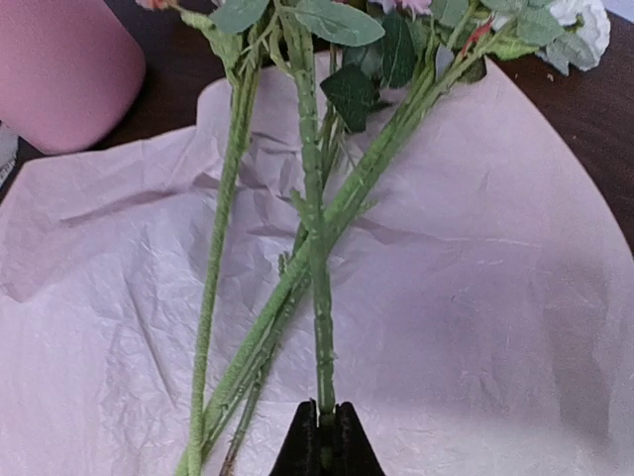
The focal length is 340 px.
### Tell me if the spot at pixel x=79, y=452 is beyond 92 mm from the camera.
yes

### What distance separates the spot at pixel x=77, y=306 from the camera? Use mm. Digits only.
145

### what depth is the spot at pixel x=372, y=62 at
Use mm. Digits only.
145

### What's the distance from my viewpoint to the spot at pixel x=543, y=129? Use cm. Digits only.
17.2

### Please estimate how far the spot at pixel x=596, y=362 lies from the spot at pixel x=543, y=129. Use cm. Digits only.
14.3

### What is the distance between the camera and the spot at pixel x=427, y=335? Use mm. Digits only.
151

